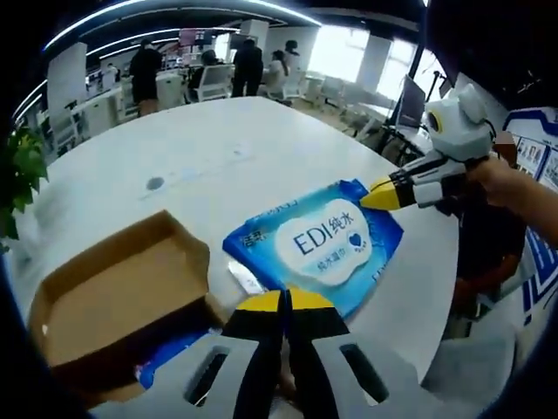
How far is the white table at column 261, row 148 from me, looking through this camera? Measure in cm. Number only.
47.0

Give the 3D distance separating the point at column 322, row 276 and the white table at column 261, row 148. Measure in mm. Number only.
402

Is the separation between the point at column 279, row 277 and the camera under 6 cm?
no

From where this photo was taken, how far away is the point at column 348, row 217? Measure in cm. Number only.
18.6

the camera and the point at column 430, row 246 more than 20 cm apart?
yes

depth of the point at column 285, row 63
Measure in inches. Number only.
91.6

